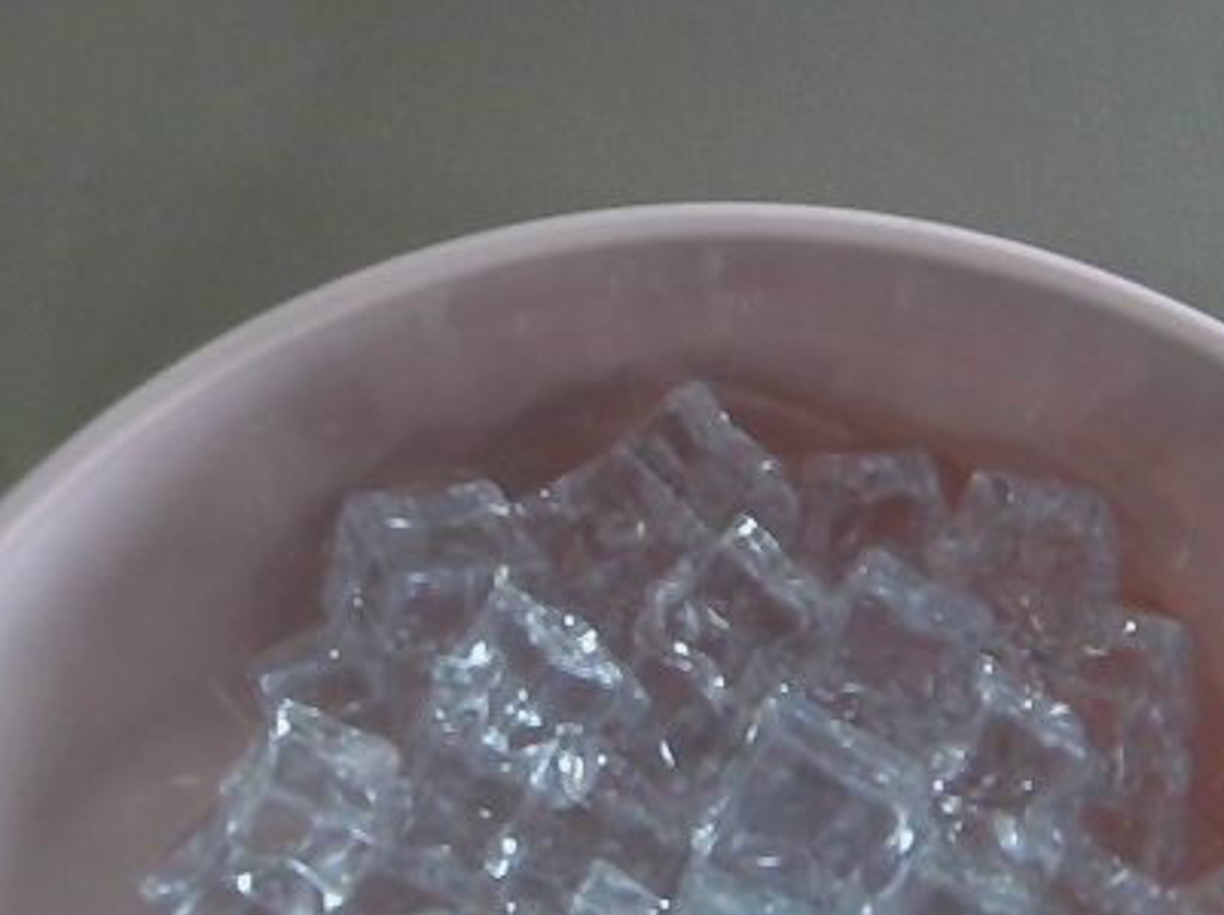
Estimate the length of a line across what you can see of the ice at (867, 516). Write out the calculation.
Real size ≈ 1.9 cm
Edges: (801, 516), (944, 516)
Apparent size = 944 - 801 = 143 px
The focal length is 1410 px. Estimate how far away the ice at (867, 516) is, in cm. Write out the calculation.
Depth = focal length · real size / apparent size = 1410 · 1.9 / 143 = 18.7 cm
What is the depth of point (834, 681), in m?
0.187
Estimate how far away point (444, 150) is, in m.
0.243
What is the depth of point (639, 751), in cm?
18.6
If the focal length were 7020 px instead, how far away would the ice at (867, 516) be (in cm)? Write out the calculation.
Depth = focal length · real size / apparent size = 7020 · 1.9 / 143 = 93.3 cm
